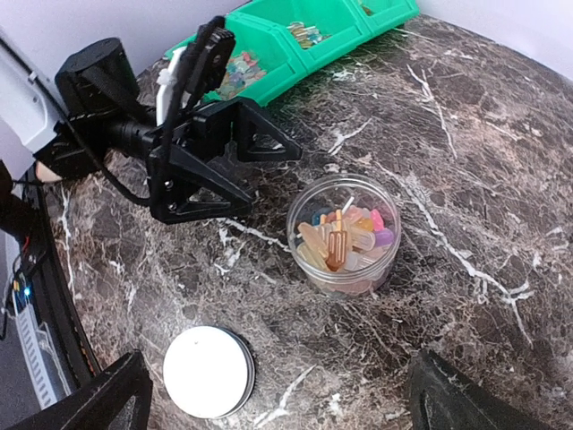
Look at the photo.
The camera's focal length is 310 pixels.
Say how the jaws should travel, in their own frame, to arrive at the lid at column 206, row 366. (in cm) Left: 6.2 centimetres / down: 12.9 centimetres / forward: 9.4 centimetres.
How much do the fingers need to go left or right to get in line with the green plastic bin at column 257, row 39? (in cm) Left: 3.0 centimetres.
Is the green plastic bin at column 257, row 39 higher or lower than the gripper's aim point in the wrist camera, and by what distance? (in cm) Up: 14.4 centimetres.
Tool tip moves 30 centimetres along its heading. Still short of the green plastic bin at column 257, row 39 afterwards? Yes.
